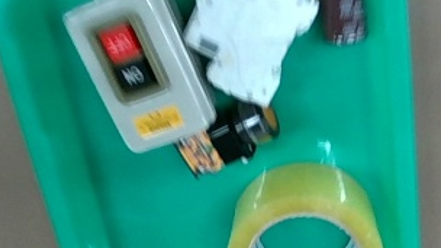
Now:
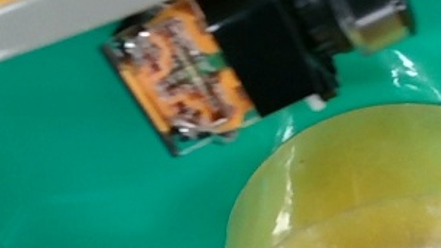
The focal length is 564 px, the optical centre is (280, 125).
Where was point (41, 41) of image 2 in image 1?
[159, 144]
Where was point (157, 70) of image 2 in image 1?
[191, 150]
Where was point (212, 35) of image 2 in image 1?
[209, 139]
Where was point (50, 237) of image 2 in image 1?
[144, 214]
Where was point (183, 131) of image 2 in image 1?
[200, 170]
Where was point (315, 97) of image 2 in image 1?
[244, 158]
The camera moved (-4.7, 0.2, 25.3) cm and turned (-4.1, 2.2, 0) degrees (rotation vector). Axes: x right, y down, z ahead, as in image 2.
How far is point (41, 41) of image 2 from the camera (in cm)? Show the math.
In image 1: (159, 144)
Lens distortion: small
Without the rotation = (159, 144) rotated by (4.1, -2.2, 0) degrees = (136, 104)
Parallax in x = 136 - 41 = 95 px
Pixels from centre = 136 - 280 = -144 px
Depth = (focal length * move right - pixels from centre * move ahead) / parallax = (564 * (-4.7) - (-144) * 25.3) / 95 = (-2650.8 - (-3643.2)) / 95 = 992.4 / 95 = 10.4 cm
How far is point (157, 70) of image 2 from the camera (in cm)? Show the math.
In image 1: (191, 150)
Lens distortion: small
Without the rotation = (191, 150) rotated by (4.1, -2.2, 0) degrees = (169, 110)
Parallax in y = 110 - 70 = 40 px
Pixels from centre = 110 - 125 = -15 px
Depth = (focal length * move down - pixels from centre * move ahead) / parallax = (564 * 0.2 - (-15) * 25.3) / 40 = (112.8 - (-379.5)) / 40 = 492.3 / 40 = 12.3 cm
